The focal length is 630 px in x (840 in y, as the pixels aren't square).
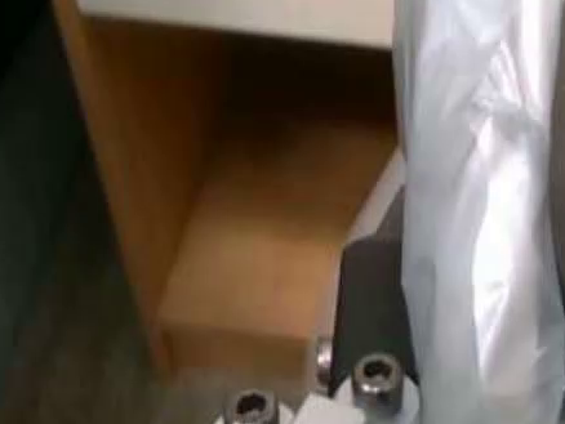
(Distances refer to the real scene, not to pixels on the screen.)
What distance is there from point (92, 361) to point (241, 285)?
0.15 metres

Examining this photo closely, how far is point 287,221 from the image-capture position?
0.56 metres

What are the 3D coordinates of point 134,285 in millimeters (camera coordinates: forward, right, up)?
(498, -108, -42)

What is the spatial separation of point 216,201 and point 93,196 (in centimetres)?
16.2

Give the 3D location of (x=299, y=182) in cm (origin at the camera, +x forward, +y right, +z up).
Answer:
(57.9, 1.8, 2.0)

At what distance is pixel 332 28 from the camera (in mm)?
319

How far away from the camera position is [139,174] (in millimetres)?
454

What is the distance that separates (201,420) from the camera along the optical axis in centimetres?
54.3

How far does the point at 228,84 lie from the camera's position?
2.073ft

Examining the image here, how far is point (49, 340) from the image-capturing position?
592 mm

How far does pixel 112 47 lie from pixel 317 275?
218 millimetres

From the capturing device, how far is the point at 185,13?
13.18 inches

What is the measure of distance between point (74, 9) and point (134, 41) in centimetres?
7.2

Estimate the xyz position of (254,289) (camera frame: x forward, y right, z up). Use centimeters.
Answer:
(52.3, -2.0, -4.7)

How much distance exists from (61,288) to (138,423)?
134 mm

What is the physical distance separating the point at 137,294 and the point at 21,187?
0.14 metres

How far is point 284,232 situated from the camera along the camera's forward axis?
0.55 metres

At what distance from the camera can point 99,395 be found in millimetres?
562
